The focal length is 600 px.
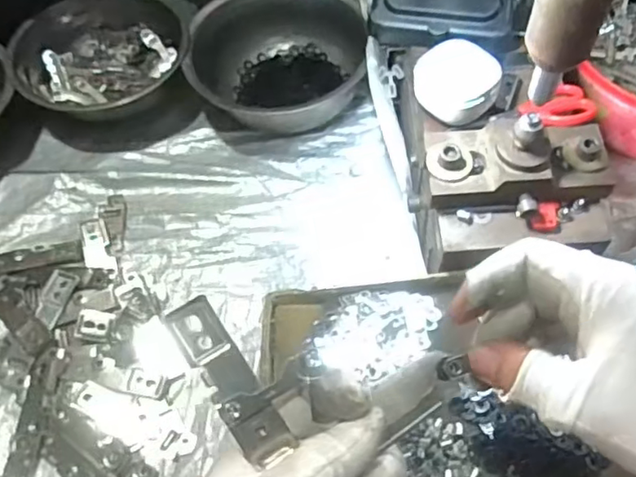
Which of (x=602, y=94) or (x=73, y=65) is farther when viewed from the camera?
(x=73, y=65)

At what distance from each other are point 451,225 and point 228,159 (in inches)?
9.41

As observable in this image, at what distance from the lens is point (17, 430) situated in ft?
1.448

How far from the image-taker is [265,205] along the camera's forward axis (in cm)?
52.1

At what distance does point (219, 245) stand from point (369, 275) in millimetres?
126

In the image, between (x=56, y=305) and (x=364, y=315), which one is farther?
(x=56, y=305)

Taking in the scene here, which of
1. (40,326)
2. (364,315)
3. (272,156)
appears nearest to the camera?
(364,315)

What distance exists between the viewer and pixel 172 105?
0.572 meters

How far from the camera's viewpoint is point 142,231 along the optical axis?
517 mm

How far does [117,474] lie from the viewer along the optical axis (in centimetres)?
41.9

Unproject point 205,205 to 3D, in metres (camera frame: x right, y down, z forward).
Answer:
(-0.090, -0.027, 0.525)

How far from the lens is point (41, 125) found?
57.7cm

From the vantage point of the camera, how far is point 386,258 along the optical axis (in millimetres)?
496

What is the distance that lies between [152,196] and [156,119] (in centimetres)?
8.0

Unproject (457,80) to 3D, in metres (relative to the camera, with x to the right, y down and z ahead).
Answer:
(0.097, -0.108, 0.408)

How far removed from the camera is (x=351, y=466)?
0.745 feet

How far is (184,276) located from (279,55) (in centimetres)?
24.3

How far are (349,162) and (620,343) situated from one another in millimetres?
356

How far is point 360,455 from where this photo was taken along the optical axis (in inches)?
9.05

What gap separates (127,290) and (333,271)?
15.6 cm

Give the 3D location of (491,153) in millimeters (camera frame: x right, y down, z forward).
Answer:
(112, -54, 377)

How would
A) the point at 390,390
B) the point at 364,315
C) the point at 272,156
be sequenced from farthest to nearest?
the point at 272,156
the point at 364,315
the point at 390,390
